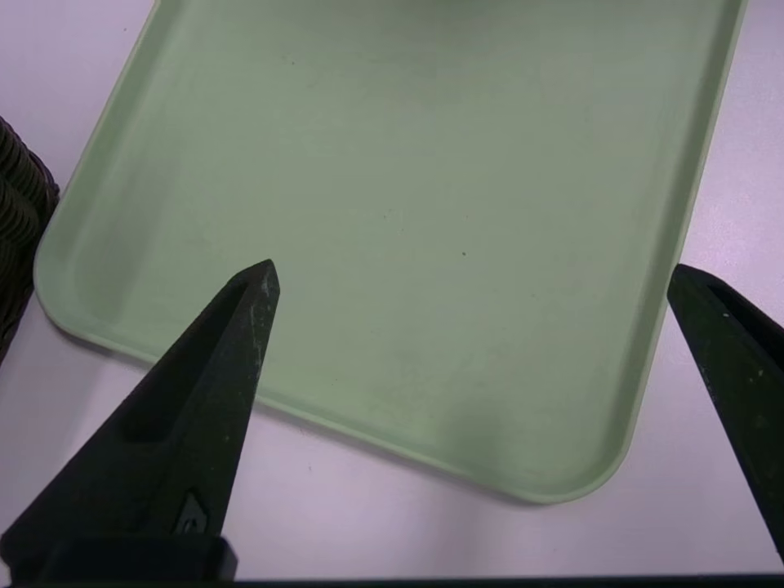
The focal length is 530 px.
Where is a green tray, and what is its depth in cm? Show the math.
Location: (441, 149)
Opposite edges: (105, 110), (675, 261)
Size in the image = √((675 - 105)² + (261 - 110)²) = 590 px
Actual size ≈ 27.3 cm
Distance from the camera = focal length × actual size / size in the image = 530 × 27.3 / 590 = 24.5 cm
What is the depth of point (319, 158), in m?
0.248
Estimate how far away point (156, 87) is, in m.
0.261
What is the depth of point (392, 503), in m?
0.219
